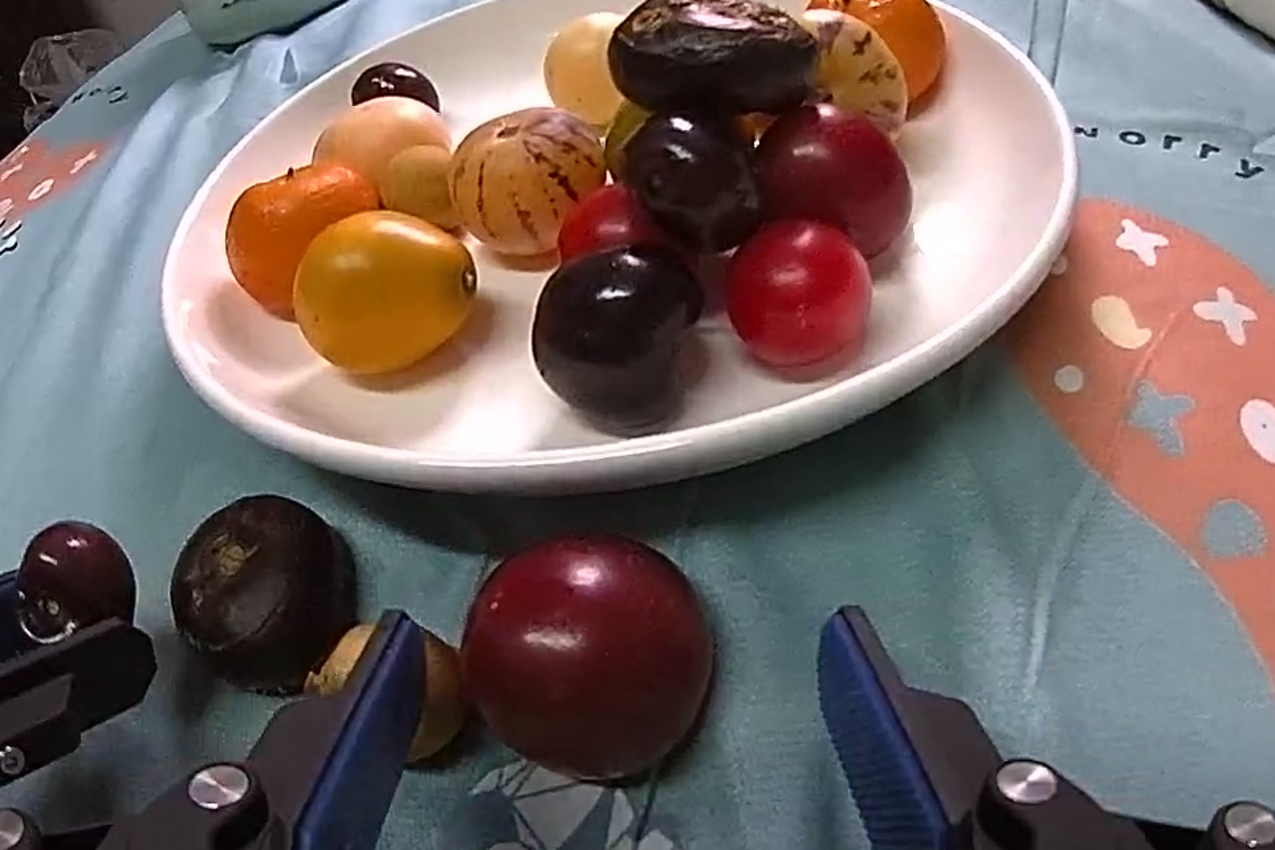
Operator: what's the real distance the red plum at (587, 674) to the dark brown fruit at (260, 574)
I need it in inches. Format: JSON
Robot: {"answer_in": 2.8}
Operator: Where along the depth axis is the red plum, counting from the camera, in inches? Format: JSON
Robot: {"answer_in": 4.5}
Operator: What's the distance from my viewpoint to the dark brown fruit, in inches? Format: JSON
Robot: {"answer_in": 5.6}
Operator: 2 inches wide hole, the red plum pass or not
Format: JSON
Robot: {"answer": true}
